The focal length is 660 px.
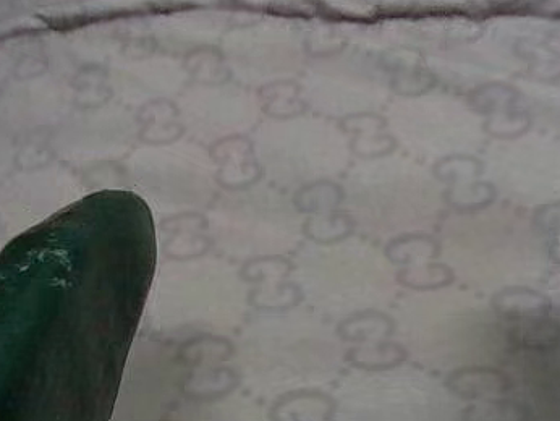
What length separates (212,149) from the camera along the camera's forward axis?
163 millimetres

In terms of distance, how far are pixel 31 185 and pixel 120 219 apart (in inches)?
3.09

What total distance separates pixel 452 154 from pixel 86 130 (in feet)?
0.305

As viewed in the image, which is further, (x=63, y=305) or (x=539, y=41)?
(x=539, y=41)

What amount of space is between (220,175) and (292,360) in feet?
0.159

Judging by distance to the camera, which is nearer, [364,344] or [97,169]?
[364,344]

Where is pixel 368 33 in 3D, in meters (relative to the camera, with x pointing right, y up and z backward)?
(0.025, 0.051, -0.184)

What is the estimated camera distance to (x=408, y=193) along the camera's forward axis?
6.10 inches

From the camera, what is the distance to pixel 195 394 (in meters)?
0.133

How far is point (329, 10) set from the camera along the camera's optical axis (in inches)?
7.46

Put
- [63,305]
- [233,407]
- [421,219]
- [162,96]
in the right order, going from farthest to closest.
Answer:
[162,96] → [421,219] → [233,407] → [63,305]

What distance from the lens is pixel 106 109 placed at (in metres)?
0.174

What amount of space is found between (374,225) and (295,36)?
0.064 meters

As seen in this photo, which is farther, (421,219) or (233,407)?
(421,219)

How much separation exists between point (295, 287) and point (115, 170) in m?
0.054

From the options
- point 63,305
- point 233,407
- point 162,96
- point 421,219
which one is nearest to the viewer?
point 63,305

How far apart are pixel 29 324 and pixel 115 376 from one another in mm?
30

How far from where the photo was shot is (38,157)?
0.168 m

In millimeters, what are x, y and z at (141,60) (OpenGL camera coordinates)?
(-38, 41, -181)

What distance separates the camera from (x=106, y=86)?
17.8 centimetres

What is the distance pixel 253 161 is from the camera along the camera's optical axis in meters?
0.161

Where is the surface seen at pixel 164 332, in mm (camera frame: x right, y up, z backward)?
(-24, -26, -141)

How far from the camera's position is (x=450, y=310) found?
5.53 inches
